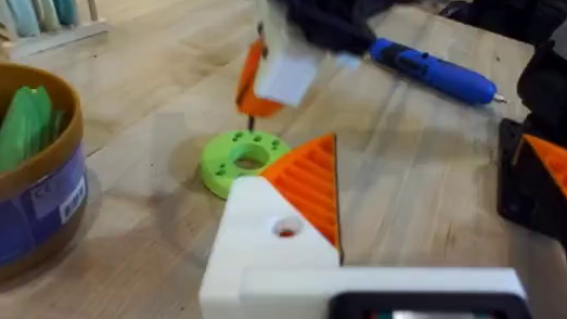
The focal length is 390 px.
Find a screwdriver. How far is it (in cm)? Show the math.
Pixel: (433, 71)
Opposite edges: (430, 87), (442, 59)
Span in the image = sqrt((442 - 430)^2 + (87 - 59)^2) = 30 px
Physical span: about 4.5 cm
Distance = focal length * physical span / span in the image = 390 * 4.5 / 30 = 58.5 cm
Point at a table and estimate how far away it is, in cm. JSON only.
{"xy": [427, 157], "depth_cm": 47.0}
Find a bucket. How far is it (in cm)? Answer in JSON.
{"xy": [31, 183], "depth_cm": 22.9}
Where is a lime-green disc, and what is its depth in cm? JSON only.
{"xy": [244, 161], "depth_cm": 40.1}
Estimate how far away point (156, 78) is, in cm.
49.0
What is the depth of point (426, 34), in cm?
80.5
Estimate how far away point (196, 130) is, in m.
0.43
